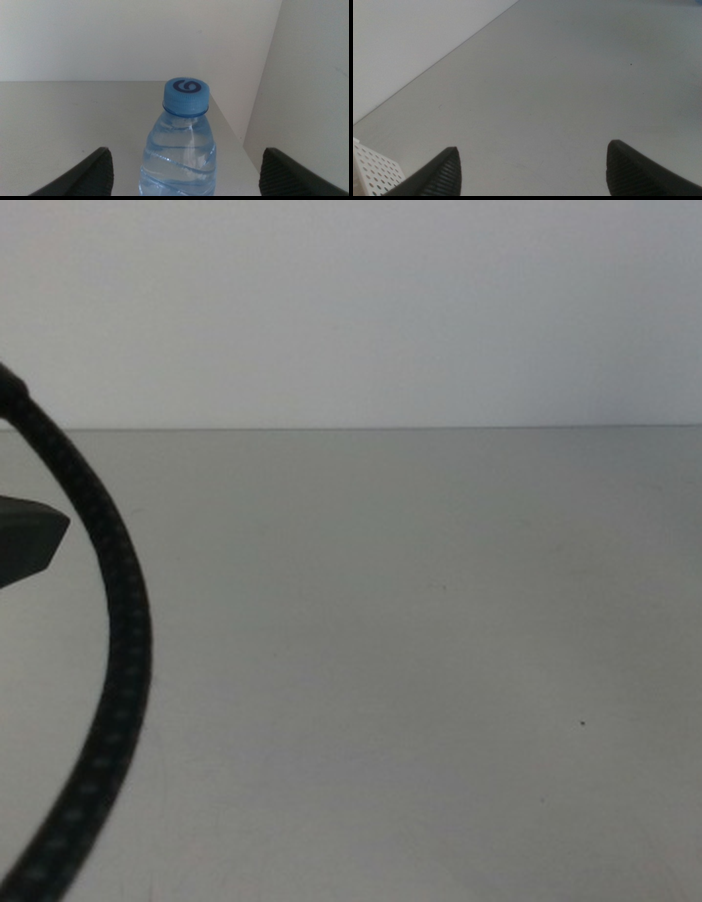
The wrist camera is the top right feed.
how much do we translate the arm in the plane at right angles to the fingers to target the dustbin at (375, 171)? Move the gripper 0.250 m to the left and 0.183 m down.
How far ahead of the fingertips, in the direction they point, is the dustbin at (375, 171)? 0.232 m.
